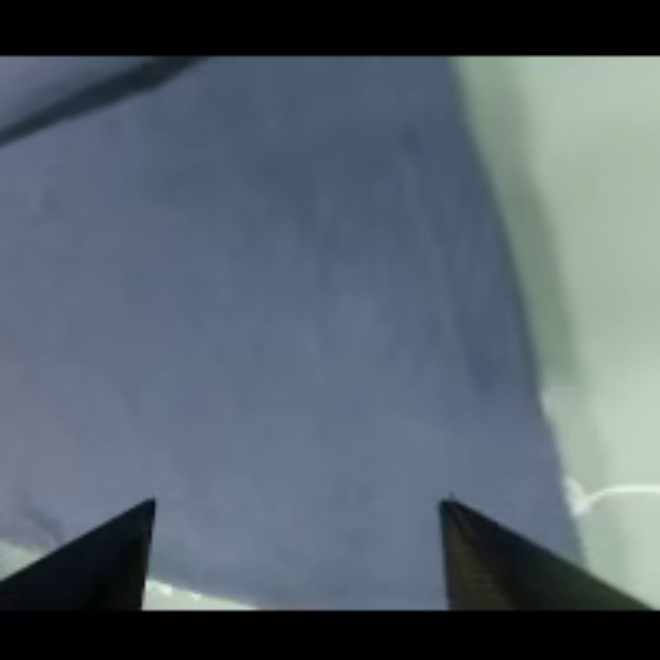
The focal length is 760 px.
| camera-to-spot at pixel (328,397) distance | 0.233 meters |
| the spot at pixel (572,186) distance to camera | 0.169 meters |
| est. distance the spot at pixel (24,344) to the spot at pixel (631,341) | 0.249 meters |
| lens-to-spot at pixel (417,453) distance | 0.221 meters |
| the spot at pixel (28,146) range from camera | 0.272 meters |
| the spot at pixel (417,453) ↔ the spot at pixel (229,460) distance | 0.082 meters |
